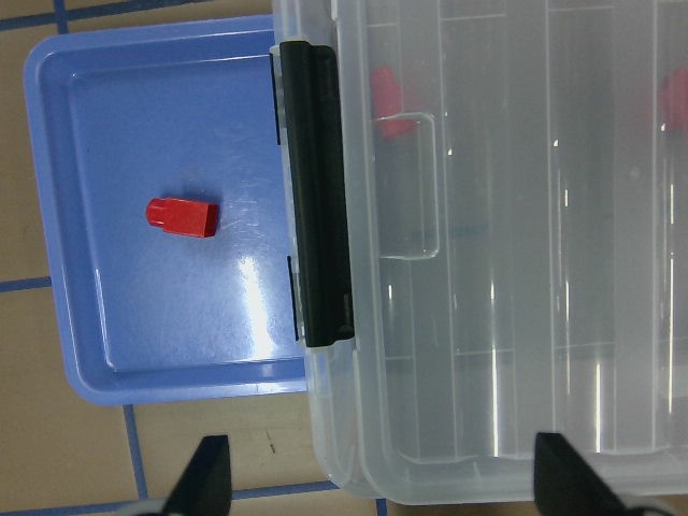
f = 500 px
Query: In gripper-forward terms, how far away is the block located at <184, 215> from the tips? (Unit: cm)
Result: 28 cm.
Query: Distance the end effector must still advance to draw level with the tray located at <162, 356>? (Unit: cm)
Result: 31 cm.
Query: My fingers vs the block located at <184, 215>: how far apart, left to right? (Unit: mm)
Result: 154 mm to the left.
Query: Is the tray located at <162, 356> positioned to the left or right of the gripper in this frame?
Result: Left.
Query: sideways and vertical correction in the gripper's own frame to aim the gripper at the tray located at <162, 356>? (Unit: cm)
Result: 19 cm to the left and 7 cm down.
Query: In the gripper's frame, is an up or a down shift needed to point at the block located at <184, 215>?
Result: Up.
